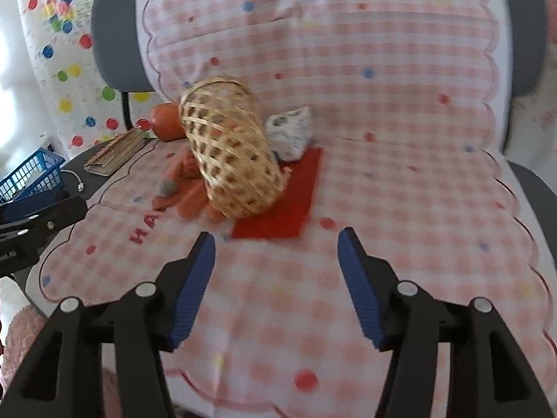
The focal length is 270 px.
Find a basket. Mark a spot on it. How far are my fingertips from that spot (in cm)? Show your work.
Where the fingertips would meet: pixel (277, 246), depth ≈ 12.9 cm
Basket: pixel (231, 156), depth ≈ 21.9 cm
Forward = object depth - fingertip depth = 21.9 - 12.9 = 9.0 cm
Right of the fingertips ≈ -3.6 cm
Down from the fingertips ≈ -4.9 cm
Total distance = √(forward² + right² + down²) = √(9.0² + (-3.6)² + (-4.9)²) = 10.9 cm
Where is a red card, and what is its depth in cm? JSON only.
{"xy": [284, 201], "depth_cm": 26.8}
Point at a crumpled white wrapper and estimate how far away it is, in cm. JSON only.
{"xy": [291, 134], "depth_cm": 31.6}
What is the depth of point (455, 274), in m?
0.19
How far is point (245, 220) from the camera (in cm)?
25.8
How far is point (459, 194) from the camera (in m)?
0.26
